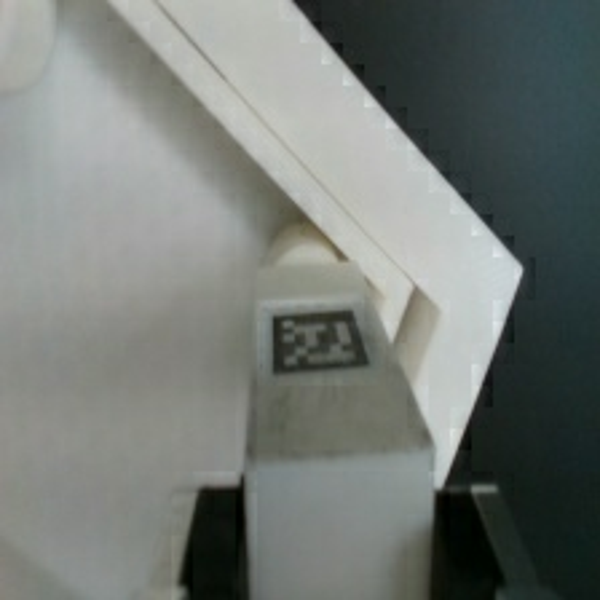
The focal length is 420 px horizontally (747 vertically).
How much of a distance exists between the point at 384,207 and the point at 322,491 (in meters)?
0.07

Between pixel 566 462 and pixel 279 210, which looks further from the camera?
pixel 566 462

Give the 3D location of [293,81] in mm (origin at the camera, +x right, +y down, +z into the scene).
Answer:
(-3, -35, 124)

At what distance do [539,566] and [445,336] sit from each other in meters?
0.10

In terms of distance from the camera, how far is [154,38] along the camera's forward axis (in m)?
0.12

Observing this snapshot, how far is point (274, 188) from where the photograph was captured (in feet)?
0.51

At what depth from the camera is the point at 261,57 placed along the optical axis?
0.403ft

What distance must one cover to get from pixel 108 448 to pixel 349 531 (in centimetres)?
12.7

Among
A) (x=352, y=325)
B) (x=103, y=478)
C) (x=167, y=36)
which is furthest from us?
(x=103, y=478)

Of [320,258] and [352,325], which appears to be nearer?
[352,325]

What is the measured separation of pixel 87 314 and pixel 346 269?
0.10 metres

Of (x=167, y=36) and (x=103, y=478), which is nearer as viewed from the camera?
(x=167, y=36)

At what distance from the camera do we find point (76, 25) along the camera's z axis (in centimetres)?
14.4

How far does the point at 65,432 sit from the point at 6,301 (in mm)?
34

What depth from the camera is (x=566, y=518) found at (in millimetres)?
183

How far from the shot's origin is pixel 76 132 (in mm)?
149

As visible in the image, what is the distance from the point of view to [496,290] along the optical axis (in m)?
0.14

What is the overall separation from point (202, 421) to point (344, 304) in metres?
0.09

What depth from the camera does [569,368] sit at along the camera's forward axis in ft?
0.57

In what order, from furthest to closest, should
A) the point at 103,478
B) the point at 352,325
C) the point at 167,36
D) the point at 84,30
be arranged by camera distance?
1. the point at 103,478
2. the point at 84,30
3. the point at 167,36
4. the point at 352,325

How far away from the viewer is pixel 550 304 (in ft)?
0.56

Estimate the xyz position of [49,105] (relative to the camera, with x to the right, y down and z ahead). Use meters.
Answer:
(-0.088, -0.037, 0.147)

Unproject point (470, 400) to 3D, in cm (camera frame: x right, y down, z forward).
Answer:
(5.5, 2.0, 14.0)
